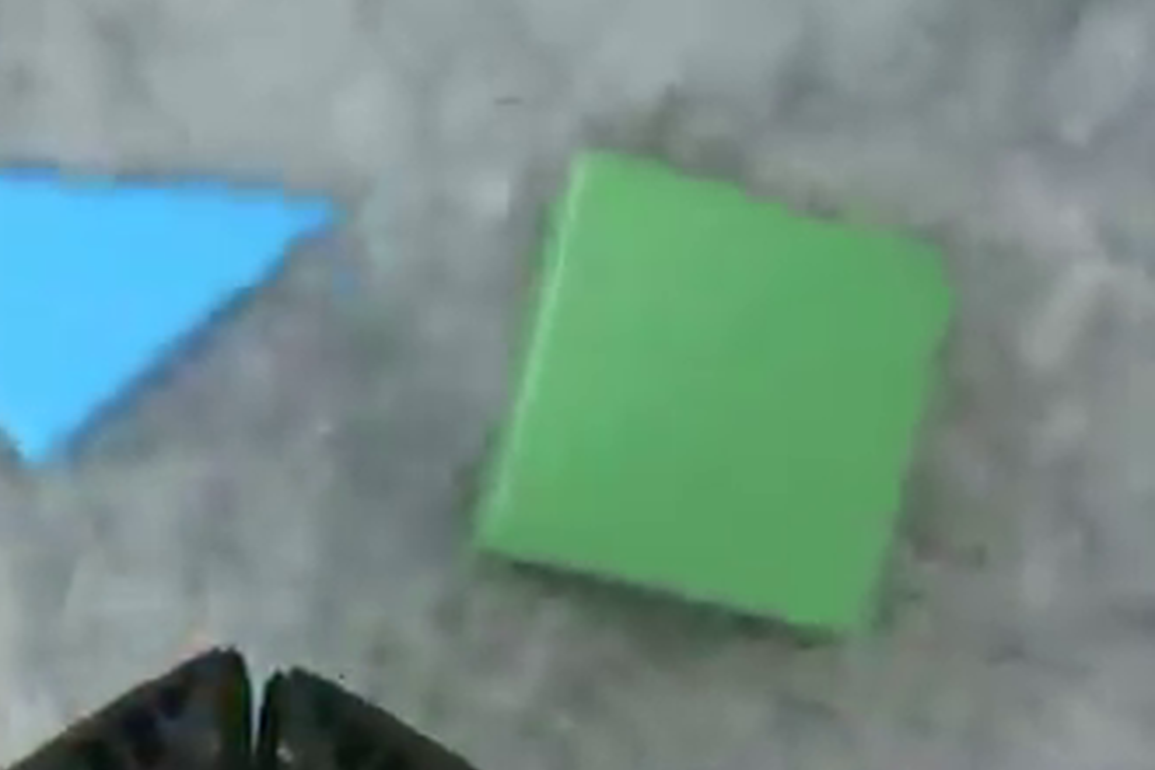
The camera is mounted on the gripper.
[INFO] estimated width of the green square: 4 cm
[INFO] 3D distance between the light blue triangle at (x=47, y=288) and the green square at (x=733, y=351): 6 cm
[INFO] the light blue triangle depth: 13 cm
